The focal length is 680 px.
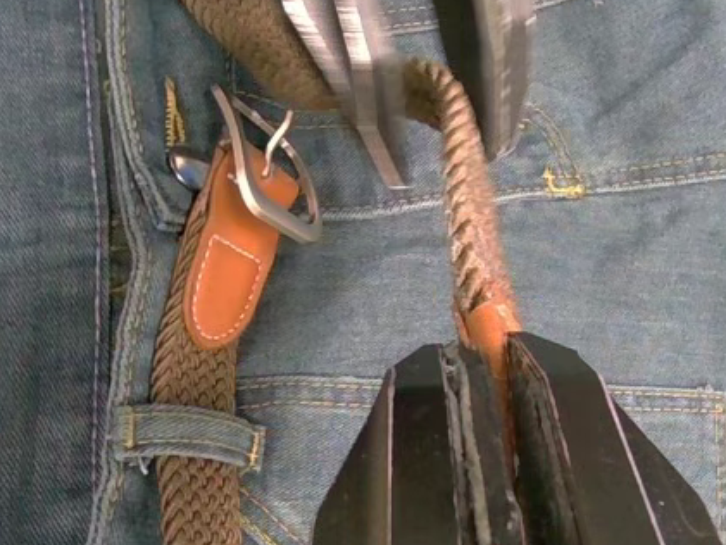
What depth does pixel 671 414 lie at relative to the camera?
25.1 cm

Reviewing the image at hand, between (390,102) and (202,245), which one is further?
(202,245)

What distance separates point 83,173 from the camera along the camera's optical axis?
8.15 inches

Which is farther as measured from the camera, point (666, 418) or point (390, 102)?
point (666, 418)

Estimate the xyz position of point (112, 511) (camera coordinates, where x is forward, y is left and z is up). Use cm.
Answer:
(16.8, 6.1, -5.8)

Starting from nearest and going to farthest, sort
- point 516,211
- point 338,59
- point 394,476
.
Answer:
point 394,476 → point 338,59 → point 516,211

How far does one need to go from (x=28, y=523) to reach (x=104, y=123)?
114mm

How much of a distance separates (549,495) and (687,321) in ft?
0.737

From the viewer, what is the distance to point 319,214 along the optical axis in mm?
205

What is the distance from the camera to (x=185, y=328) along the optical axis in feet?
0.586

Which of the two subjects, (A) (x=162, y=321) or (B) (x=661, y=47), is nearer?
(A) (x=162, y=321)

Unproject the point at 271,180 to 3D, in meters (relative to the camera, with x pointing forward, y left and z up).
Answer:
(0.193, 0.025, 0.025)

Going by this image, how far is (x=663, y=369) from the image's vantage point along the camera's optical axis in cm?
25.5

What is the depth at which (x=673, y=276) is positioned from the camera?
261 millimetres

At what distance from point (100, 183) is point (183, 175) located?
1.19 inches

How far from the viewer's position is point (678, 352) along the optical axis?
0.845ft

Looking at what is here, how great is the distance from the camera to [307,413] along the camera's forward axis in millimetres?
206

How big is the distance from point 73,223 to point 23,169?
0.020 m

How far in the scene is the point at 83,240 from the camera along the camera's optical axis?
0.663 feet

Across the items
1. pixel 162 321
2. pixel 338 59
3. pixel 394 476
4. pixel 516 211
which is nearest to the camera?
pixel 394 476

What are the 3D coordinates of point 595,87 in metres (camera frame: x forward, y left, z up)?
(0.273, -0.096, 0.076)

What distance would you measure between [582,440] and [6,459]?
0.166 meters

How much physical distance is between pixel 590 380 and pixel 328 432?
14.3 cm
